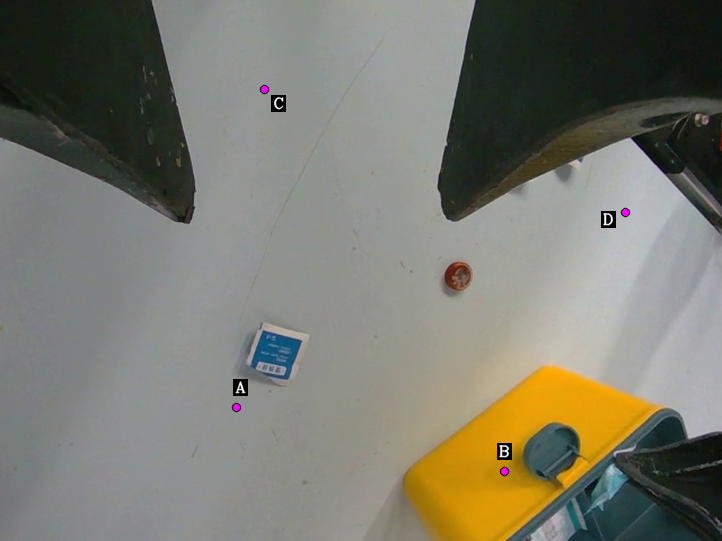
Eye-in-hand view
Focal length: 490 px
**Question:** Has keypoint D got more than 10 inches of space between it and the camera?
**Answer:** Yes.

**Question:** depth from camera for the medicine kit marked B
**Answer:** About 16.7 inches.

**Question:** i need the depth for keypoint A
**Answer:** About 15.5 inches.

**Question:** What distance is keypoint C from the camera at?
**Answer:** About 14.3 inches.

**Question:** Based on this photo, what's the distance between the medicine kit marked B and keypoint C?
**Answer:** About 14.6 inches.

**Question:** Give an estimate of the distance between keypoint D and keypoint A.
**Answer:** About 17.5 inches.

